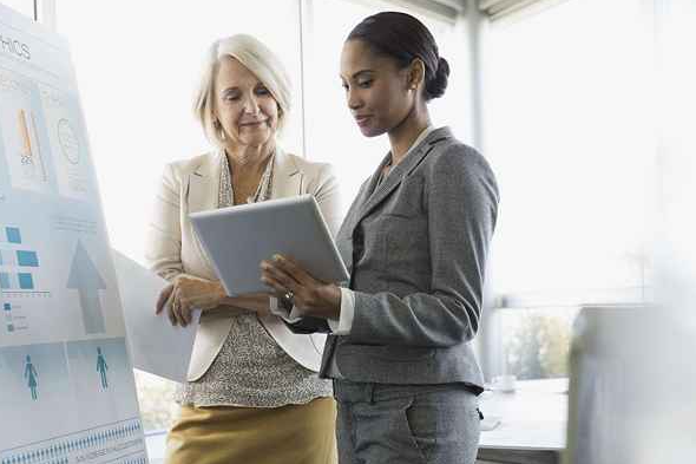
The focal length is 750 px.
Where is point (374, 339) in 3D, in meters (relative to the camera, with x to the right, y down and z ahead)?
(0.04, 0.18, 1.25)

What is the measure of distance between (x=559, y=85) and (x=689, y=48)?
1.03m

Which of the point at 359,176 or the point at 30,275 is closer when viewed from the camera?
the point at 30,275

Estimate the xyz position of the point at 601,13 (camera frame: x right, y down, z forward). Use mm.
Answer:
(1314, -1133, 3896)

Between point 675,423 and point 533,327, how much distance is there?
157 inches

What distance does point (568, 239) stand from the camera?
3980mm

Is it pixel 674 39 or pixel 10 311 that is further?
pixel 674 39

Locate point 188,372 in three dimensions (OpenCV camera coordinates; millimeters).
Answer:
(-363, 319, 1704)

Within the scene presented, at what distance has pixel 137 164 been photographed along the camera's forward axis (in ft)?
9.84

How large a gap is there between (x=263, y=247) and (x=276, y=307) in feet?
0.44

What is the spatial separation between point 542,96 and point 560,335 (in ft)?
4.36

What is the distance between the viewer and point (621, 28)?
3773mm

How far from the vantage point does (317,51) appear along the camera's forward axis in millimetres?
3827

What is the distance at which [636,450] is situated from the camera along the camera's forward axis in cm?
40

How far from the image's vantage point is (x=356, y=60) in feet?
4.79

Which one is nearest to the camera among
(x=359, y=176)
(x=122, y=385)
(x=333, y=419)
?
(x=122, y=385)

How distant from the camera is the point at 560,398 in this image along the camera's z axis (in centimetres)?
278

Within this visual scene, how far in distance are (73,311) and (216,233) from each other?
32 cm

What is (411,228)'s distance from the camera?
4.32ft

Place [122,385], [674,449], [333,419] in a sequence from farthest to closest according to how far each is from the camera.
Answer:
[333,419], [122,385], [674,449]

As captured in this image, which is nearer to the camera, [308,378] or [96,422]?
[96,422]

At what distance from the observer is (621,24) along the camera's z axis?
149 inches

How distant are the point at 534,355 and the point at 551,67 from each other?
161cm
